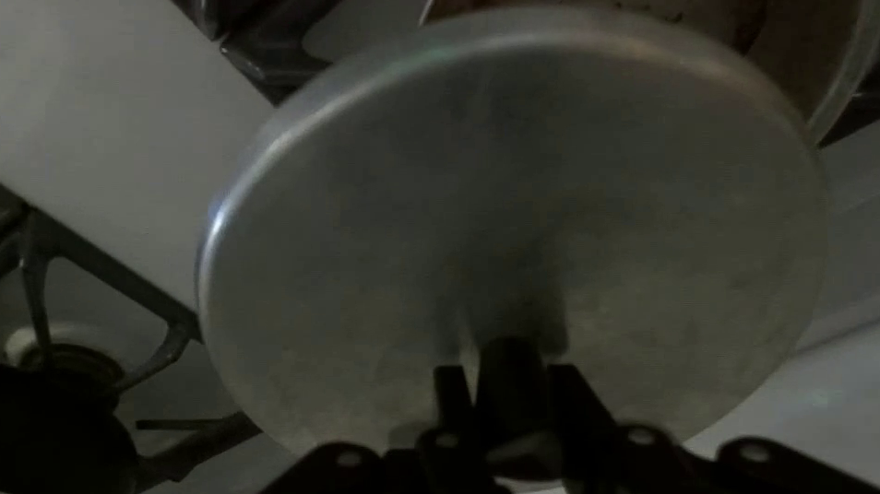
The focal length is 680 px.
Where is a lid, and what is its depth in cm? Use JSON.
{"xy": [514, 206], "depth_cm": 14.3}
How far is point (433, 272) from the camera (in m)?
0.156
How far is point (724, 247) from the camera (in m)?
0.149
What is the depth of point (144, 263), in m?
0.392
